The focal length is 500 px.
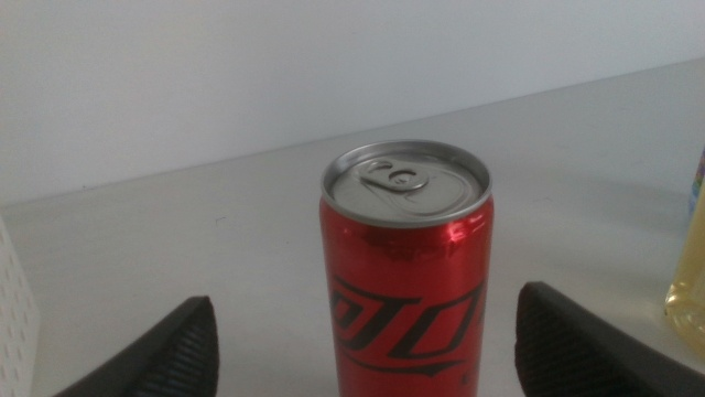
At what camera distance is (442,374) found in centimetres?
17.6

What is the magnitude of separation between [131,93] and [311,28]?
0.18 m

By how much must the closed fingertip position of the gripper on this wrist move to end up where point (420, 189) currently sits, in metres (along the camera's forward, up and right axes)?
(0.032, 0.034, 0.017)

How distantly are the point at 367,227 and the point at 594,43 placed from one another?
1.992 ft

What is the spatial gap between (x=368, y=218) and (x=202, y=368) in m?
0.05

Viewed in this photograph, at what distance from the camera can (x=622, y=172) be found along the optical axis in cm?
45.7

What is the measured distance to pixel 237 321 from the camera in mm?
319

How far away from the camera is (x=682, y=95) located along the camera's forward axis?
61.6 cm

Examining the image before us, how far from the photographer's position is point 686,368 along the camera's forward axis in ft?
0.26

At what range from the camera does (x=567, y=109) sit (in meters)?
0.60

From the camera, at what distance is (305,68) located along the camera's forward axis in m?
0.52

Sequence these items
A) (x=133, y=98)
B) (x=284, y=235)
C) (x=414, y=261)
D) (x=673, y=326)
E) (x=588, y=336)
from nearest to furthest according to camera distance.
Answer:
(x=588, y=336) → (x=414, y=261) → (x=673, y=326) → (x=284, y=235) → (x=133, y=98)

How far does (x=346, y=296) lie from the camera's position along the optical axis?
6.01 inches

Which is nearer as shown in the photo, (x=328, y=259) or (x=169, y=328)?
(x=169, y=328)

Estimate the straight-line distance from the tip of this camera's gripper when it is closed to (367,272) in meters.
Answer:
0.02

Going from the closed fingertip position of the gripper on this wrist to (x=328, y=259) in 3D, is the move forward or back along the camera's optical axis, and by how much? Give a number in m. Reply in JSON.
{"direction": "forward", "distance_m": 0.037}

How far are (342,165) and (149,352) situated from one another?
0.305 feet

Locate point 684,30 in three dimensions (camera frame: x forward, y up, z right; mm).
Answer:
(664, 223, 442)

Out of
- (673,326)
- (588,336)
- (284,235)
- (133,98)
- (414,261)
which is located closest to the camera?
(588,336)

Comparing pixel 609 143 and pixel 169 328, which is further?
pixel 609 143

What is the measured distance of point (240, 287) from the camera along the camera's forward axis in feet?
1.14

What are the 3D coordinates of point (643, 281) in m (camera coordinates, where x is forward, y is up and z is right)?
(0.328, -0.055, 0.191)

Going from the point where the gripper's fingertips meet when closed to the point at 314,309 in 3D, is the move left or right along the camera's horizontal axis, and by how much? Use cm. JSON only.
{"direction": "left", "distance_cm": 2.9}

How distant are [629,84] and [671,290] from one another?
0.46 metres

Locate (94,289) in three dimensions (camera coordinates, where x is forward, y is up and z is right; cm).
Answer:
(35.9, -6.5, -18.5)

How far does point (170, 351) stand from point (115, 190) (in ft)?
1.47

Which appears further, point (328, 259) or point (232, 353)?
point (232, 353)
